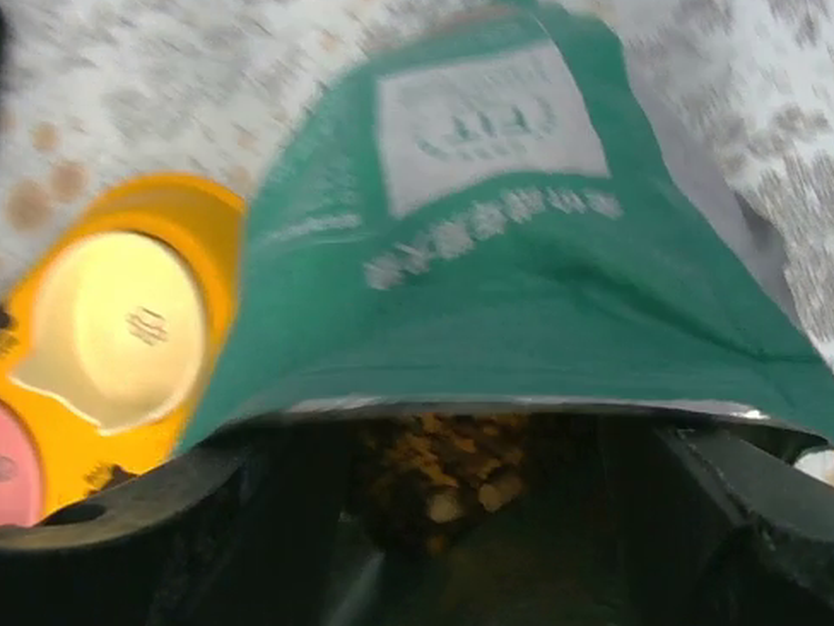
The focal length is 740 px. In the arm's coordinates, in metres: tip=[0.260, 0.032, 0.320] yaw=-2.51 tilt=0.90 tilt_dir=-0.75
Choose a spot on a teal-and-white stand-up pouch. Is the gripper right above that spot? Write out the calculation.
Teal-and-white stand-up pouch: at (513, 253)
Spot straight below the gripper: (473, 374)
Offset right in the image ≈ 0.007 m
Offset up in the image ≈ 0.025 m
Image right, in the arm's axes = (cos(yaw), sin(yaw)) = (cos(-2.51), sin(-2.51)) = (-0.807, -0.590)
Image up, in the arm's axes = (-sin(yaw), cos(yaw)) = (0.590, -0.807)
Move = offset right × image right + offset up × image up = 0.007 × (-0.807, -0.590) + 0.025 × (0.590, -0.807) = (0.009, -0.024) m
Target = tip + move = (0.260, 0.032) + (0.009, -0.024) = (0.269, 0.008) m
Distance to move = √(0.009² + (-0.024)²) = 0.026 m
Lined up (within 0.02 m)? 0.026 ≥ 0.02, so no
